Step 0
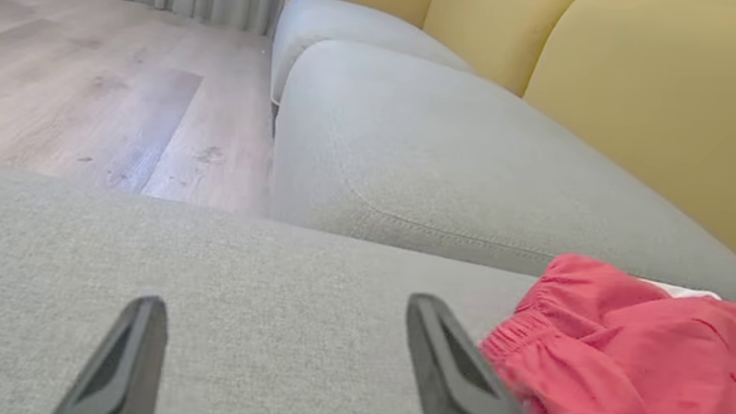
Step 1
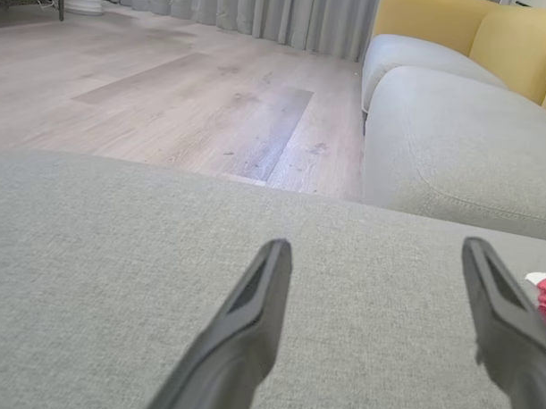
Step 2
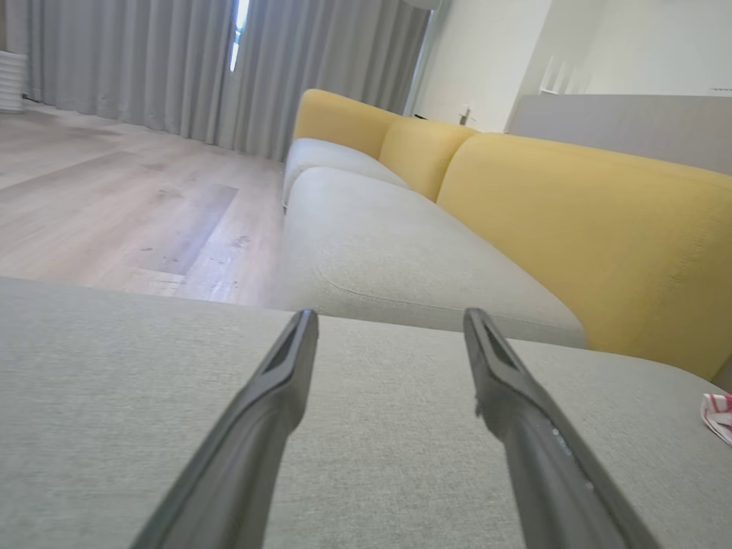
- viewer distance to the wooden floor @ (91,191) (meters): 1.56
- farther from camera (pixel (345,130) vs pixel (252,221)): pixel (345,130)
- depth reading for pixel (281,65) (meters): 3.21
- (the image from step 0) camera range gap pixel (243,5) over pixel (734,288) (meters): 2.81
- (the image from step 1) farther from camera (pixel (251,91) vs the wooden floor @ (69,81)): pixel (251,91)
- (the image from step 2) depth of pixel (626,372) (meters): 0.45
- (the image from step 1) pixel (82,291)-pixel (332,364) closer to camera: pixel (332,364)
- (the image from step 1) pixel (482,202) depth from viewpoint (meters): 0.56
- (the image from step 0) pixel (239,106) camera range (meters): 2.08
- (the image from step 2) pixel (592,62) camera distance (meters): 1.67
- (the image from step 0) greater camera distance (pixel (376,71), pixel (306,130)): pixel (376,71)
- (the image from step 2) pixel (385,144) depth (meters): 2.61
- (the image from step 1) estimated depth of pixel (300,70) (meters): 2.81
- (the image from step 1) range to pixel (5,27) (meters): 2.40
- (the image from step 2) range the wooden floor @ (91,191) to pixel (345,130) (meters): 1.61
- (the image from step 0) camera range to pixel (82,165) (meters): 1.29
